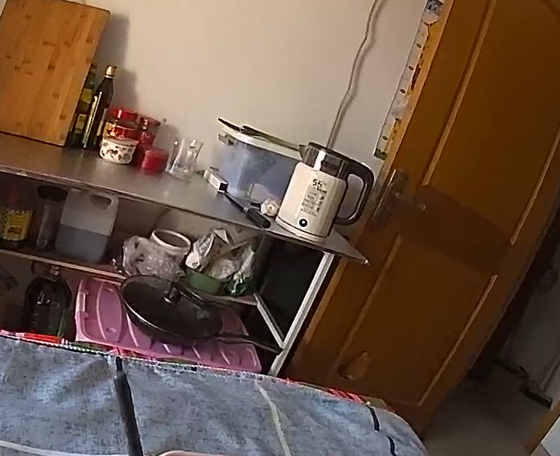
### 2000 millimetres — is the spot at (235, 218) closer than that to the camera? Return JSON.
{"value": true}

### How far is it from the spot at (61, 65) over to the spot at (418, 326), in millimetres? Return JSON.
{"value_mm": 1433}

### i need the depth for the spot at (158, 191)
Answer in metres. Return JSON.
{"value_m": 1.219}

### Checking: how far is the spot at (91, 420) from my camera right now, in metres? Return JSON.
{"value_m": 0.389}

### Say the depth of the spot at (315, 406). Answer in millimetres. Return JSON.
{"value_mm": 574}

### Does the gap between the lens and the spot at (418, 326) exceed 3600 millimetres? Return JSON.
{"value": false}

